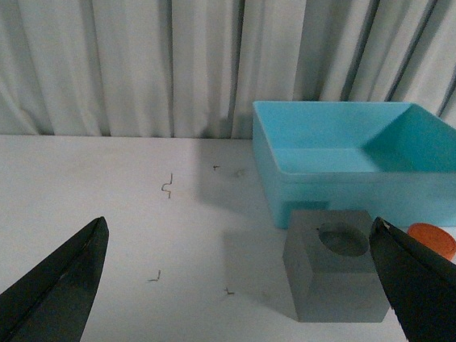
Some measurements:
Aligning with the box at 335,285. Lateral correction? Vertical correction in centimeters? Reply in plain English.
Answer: Shift it 11.8 centimetres right and 19.3 centimetres down.
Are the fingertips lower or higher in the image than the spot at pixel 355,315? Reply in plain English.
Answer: In the image, the fingertips appear higher than the spot at pixel 355,315.
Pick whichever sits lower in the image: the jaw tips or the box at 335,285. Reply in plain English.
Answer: The box at 335,285 is lower in the image.
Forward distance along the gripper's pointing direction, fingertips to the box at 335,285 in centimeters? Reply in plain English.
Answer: Approx. 12.4 centimetres.
